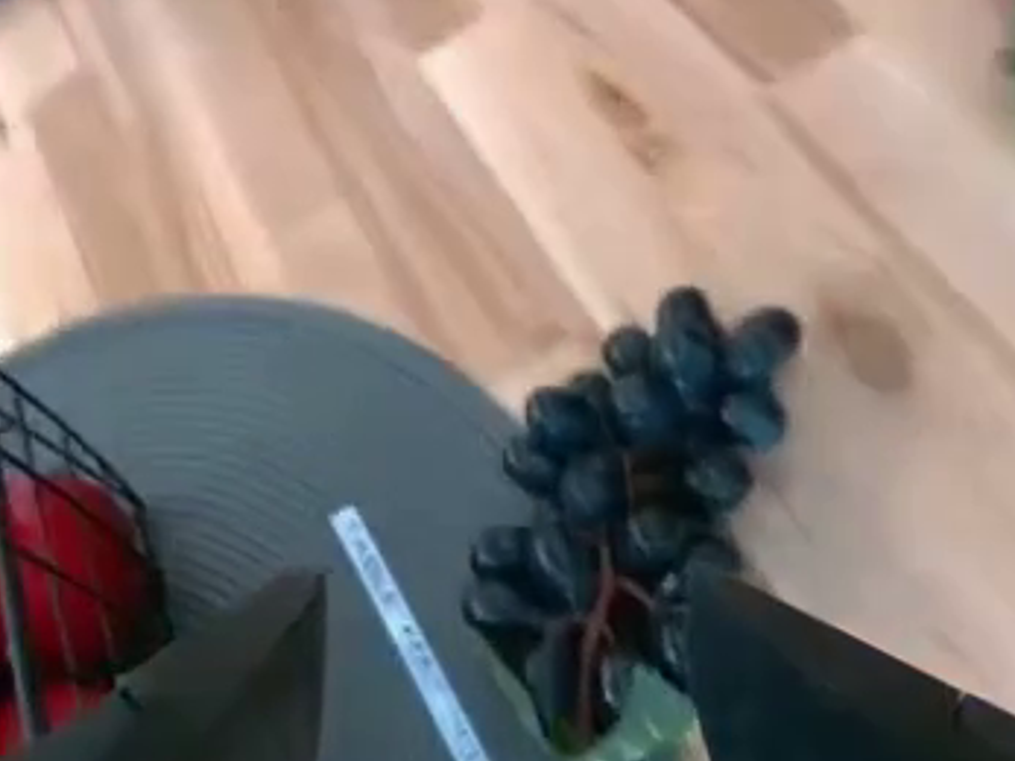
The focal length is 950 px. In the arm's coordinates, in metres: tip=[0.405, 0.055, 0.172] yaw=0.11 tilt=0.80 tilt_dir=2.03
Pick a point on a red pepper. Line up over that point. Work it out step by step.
Red pepper: pixel (77, 560)
Spot straight below the gripper: (674, 733)
Gap right in the picture ≈ -0.171 m
Gap up in the picture ≈ 0.055 m
Picture right, in the arm's axes = (cos(yaw), sin(yaw)) = (cos(0.11), sin(0.11)) = (0.994, 0.110)
Picture up, in the arm's axes = (-sin(yaw), cos(yaw)) = (-0.110, 0.994)
Move = gap right × picture right + gap up × picture up = -0.171 × (0.994, 0.110) + 0.055 × (-0.110, 0.994) = (-0.176, 0.036) m
Goal = tip + move = (0.405, 0.055) + (-0.176, 0.036) = (0.229, 0.091) m
Distance to move = √((-0.176)² + 0.036²) = 0.180 m
Already lined up (within 0.02 m)? 0.180 ≥ 0.02, so no
